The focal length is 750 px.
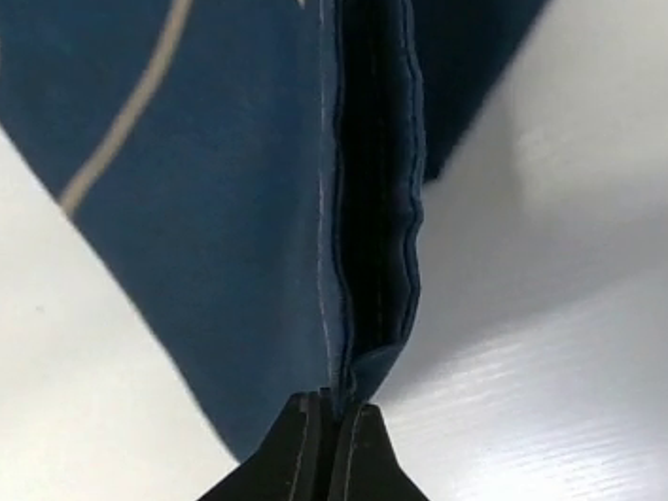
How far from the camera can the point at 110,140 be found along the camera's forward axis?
0.981 ft

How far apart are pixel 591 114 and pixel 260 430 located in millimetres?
169

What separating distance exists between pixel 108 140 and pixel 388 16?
0.405 feet

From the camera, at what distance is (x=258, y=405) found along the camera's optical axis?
29.3 cm

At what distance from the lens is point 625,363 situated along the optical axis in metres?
0.249

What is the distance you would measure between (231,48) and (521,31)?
101mm

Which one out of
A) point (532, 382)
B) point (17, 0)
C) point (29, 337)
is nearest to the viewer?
point (532, 382)

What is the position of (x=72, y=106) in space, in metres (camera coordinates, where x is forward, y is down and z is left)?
(0.302, -0.055, 0.102)

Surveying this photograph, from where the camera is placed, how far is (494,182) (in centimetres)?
25.5

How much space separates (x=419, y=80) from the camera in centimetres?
25.2

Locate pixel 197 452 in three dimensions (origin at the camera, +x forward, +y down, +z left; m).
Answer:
(0.309, 0.086, 0.058)

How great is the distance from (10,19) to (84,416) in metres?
0.165

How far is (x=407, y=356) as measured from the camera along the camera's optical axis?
27.2 cm

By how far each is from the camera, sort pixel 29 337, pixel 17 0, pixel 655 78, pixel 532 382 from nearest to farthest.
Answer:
pixel 655 78 < pixel 532 382 < pixel 17 0 < pixel 29 337

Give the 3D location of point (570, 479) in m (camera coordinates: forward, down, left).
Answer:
(0.260, 0.083, -0.086)

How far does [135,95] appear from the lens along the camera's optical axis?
0.292m

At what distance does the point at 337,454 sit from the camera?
4.29 inches

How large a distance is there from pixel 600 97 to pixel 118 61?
0.576 feet

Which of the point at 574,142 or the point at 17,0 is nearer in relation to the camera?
the point at 574,142

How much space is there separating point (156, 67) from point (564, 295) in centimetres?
17.1

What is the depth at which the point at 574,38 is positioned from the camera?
24.2cm

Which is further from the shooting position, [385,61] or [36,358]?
[36,358]
